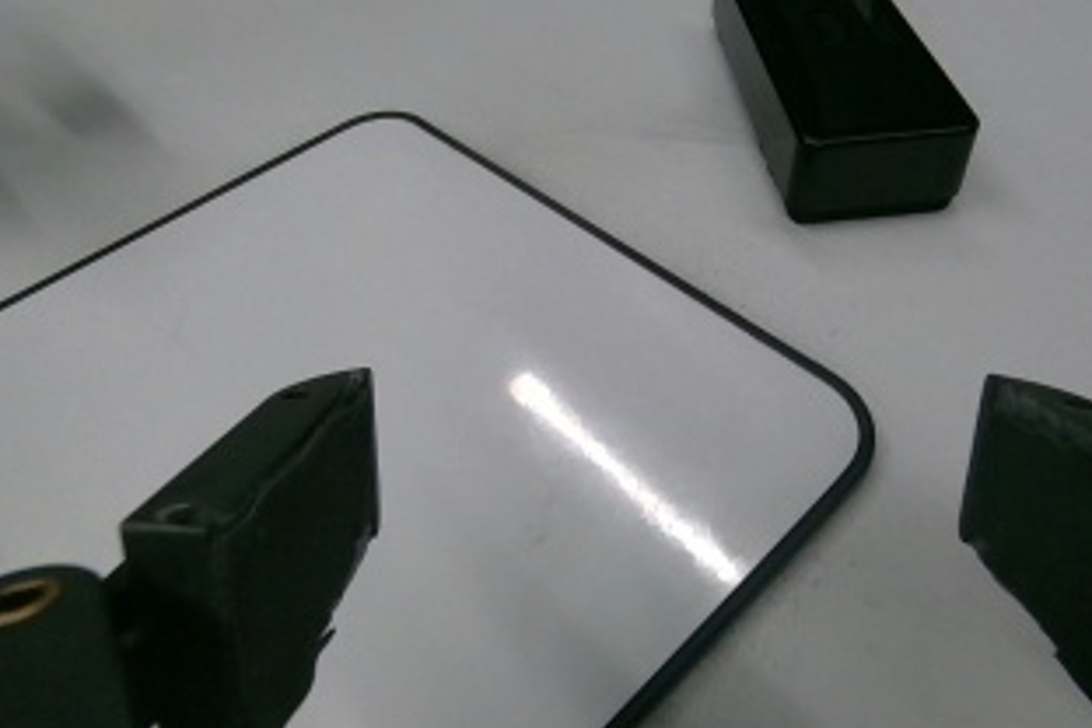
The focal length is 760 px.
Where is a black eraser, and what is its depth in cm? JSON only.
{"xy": [859, 113], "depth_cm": 20.4}
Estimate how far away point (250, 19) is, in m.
0.34
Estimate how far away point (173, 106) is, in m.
0.29
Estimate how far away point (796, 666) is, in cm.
13.9
